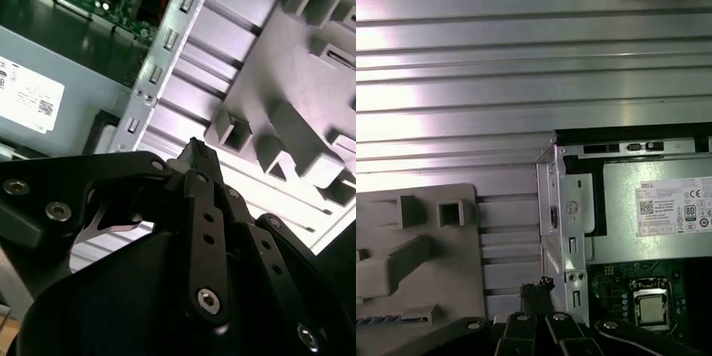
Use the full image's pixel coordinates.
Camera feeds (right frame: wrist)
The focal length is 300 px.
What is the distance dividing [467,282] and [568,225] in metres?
0.211

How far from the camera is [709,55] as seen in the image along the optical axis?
1.344 feet

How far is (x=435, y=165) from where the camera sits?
37.2 cm

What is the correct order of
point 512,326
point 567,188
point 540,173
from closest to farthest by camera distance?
point 512,326 < point 567,188 < point 540,173

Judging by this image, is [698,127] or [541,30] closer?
[698,127]

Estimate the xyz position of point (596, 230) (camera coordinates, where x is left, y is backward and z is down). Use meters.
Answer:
(-0.045, -0.214, 0.038)

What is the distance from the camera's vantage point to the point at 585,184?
0.213 metres

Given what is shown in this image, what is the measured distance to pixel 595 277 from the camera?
1.202ft

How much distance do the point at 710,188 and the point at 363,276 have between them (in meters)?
0.280

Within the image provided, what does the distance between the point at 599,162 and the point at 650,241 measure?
0.244 ft

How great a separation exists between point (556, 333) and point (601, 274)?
0.286 metres

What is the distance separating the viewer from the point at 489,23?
385 mm

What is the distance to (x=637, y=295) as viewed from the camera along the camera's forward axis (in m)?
0.365

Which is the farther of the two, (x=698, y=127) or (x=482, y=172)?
(x=482, y=172)

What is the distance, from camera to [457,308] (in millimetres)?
360

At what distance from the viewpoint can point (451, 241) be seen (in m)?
0.363

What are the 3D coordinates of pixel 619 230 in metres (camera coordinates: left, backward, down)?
(-0.065, -0.226, 0.040)
